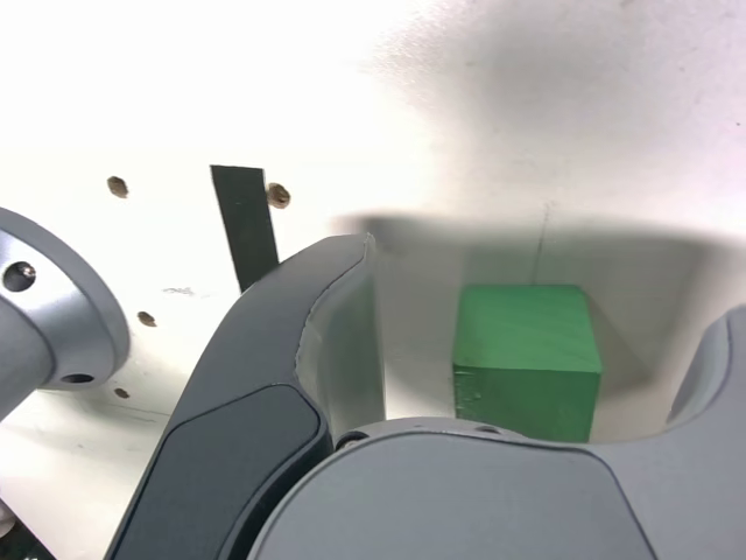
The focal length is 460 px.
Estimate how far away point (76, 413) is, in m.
0.275
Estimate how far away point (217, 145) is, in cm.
15.0
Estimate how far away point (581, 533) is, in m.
0.048
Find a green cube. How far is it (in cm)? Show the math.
Position in the image: (528, 359)
Endpoints: (452, 363), (602, 363)
Span in the image = 602 - 452 = 150 px
Physical span ≈ 4.0 cm
Distance = focal length · physical span / span in the image = 460 · 4.0 / 150 = 12.3 cm
